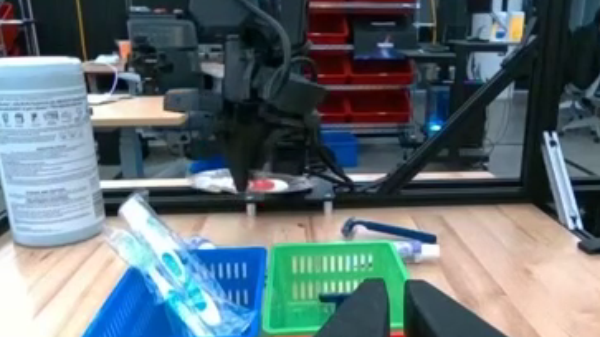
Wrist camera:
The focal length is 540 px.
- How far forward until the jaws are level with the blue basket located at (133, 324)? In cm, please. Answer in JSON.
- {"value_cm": 24.6}
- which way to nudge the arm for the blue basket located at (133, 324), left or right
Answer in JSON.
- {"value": "left"}
